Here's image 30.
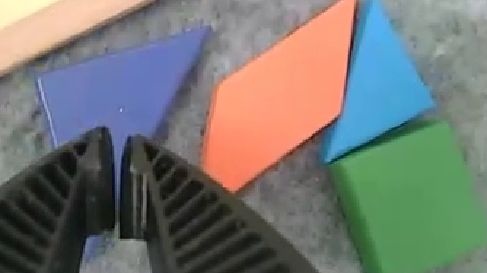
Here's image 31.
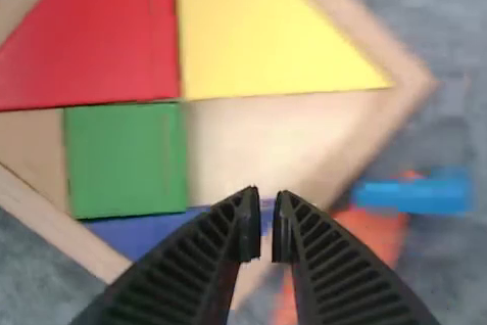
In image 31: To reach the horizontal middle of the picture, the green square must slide right.
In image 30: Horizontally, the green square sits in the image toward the right.
